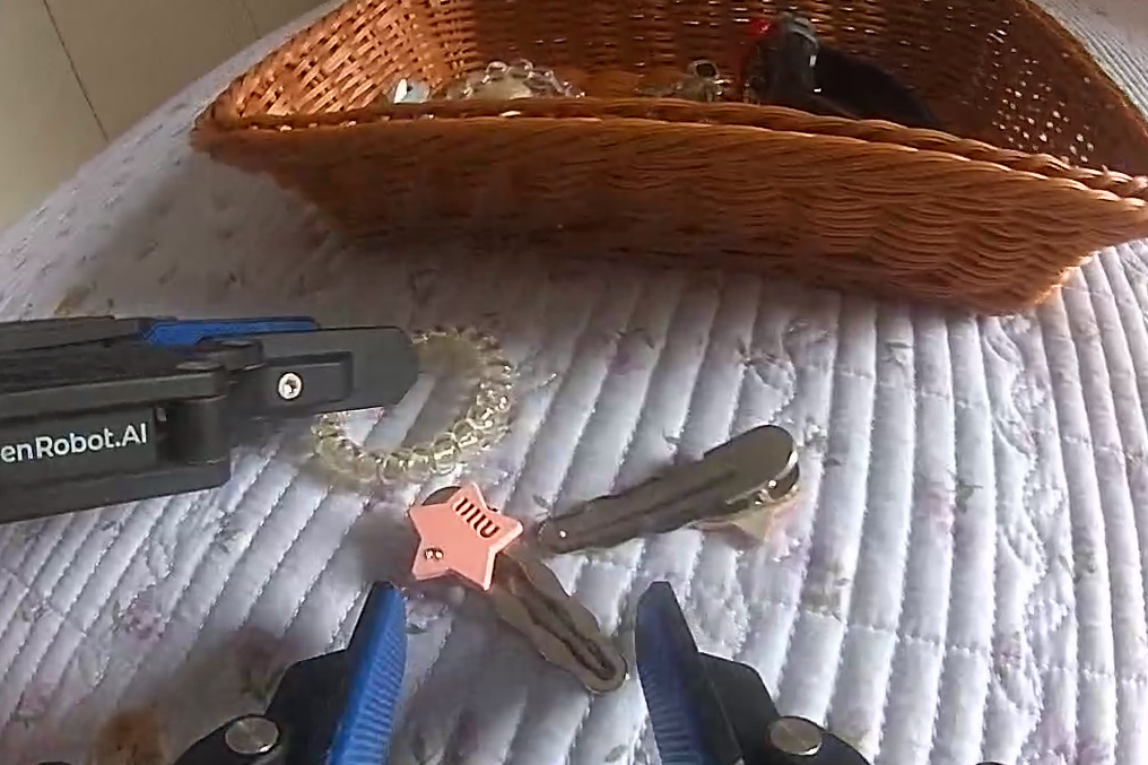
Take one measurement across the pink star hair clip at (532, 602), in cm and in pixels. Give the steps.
Physical size: about 5.4 cm
Endpoints: (413, 506), (624, 676)
Size in pixels = sqrt((624 - 413)^2 + (676 - 506)^2) = 271 px
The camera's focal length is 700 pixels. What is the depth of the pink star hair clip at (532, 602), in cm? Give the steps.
Distance = focal length * physical size / size in pixels = 700 * 5.4 / 271 = 13.9 cm
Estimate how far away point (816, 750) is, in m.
0.073
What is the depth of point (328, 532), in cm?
15.6
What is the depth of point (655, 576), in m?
0.136
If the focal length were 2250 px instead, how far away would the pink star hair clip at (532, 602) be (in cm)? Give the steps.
Distance = focal length * physical size / size in pixels = 2250 * 5.4 / 271 = 44.8 cm
